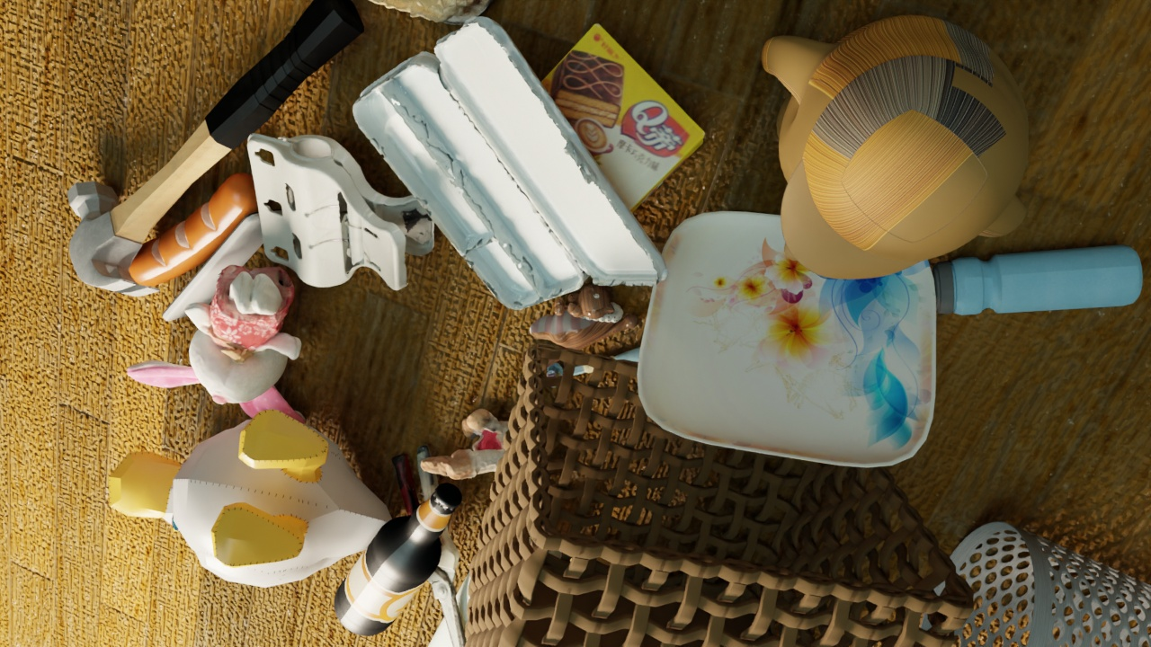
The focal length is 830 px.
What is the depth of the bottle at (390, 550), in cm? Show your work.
Edge pixels: (457, 488), (345, 628)
Physical span ≈ 15.4 cm
Span in the image = √((457 - 345)² + (628 - 488)²) = 179 px
Depth = focal length · physical span / span in the image = 830 · 15.4 / 179 = 71.4 cm
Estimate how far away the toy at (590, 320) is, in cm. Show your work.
Edge pixels: (529, 332), (638, 319)
Physical span ≈ 8.7 cm
Span in the image = √((638 - 529)² + (332 - 319)²) = 110 px
Depth = focal length · physical span / span in the image = 830 · 8.7 / 110 = 65.6 cm
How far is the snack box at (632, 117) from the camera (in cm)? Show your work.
Edge pixels: (561, 58), (671, 172)
Physical span ≈ 11.0 cm
Span in the image = √((671 - 561)² + (172 - 58)²) = 158 px
Depth = focal length · physical span / span in the image = 830 · 11.0 / 158 = 57.8 cm
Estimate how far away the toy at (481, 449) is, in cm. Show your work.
Edge pixels: (424, 472), (488, 411)
Physical span ≈ 7.6 cm
Span in the image = √((488 - 424)² + (472 - 411)²) = 88 px
Depth = focal length · physical span / span in the image = 830 · 7.6 / 88 = 71.7 cm
